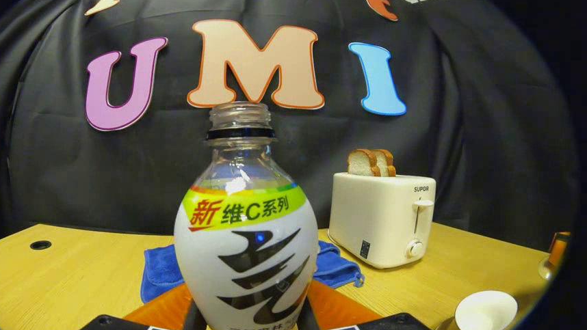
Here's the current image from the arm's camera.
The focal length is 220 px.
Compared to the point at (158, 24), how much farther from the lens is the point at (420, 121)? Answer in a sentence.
Seen from the camera, the point at (420, 121) lies further off than the point at (158, 24) by about 0.229 m.

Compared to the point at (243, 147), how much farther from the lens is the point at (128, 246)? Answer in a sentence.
Seen from the camera, the point at (128, 246) lies further off than the point at (243, 147) by about 0.222 m.

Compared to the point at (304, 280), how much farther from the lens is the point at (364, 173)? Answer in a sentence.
Seen from the camera, the point at (364, 173) lies further off than the point at (304, 280) by about 0.295 m.

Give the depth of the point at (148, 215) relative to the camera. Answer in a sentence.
In camera coordinates, the point at (148, 215) has a depth of 0.441 m.

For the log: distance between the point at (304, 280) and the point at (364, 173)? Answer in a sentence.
The Euclidean distance from the point at (304, 280) to the point at (364, 173) measures 0.320 m.

